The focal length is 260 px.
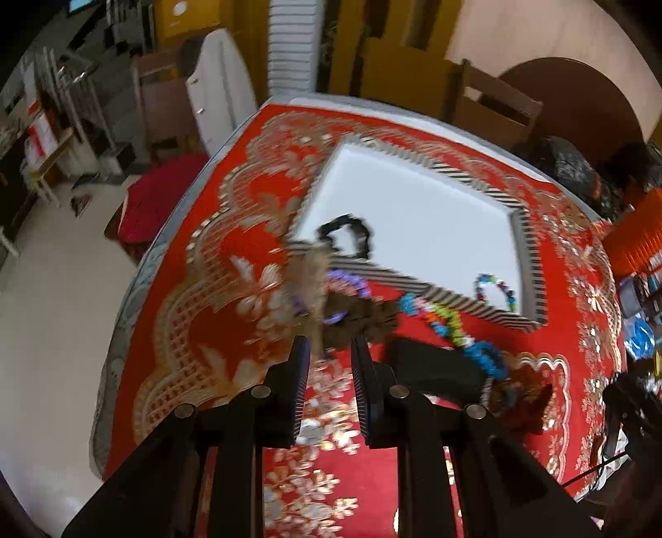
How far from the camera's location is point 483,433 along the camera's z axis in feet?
0.175

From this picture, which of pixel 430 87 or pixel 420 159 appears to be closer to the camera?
pixel 420 159

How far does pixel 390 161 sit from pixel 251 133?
25.0 cm

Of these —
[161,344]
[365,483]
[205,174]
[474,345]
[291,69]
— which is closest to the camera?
[365,483]

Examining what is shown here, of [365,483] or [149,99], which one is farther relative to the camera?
[149,99]

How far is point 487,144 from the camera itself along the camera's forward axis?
1.666 ft

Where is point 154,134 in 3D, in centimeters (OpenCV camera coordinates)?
(-71.2, -57.5, 71.5)

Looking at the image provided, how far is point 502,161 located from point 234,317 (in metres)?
0.660

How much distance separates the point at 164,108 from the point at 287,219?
868mm

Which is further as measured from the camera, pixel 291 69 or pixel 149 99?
pixel 291 69

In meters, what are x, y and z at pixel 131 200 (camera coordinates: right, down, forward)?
(-0.744, -0.286, 0.696)

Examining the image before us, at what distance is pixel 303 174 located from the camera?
1.125 ft

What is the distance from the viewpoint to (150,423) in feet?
0.562

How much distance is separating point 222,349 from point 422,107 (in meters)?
1.054

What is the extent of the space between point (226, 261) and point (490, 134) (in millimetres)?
1045

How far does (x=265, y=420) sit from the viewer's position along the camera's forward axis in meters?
0.069

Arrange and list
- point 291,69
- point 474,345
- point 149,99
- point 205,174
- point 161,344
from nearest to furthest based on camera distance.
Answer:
point 161,344
point 474,345
point 205,174
point 149,99
point 291,69

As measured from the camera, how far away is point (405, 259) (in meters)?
0.288

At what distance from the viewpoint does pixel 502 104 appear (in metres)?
0.705

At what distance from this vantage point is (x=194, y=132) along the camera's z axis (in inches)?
28.99

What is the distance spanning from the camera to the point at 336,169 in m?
0.348

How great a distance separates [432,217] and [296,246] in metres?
0.199

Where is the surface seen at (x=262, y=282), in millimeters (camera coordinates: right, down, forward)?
(-71, 5, 258)
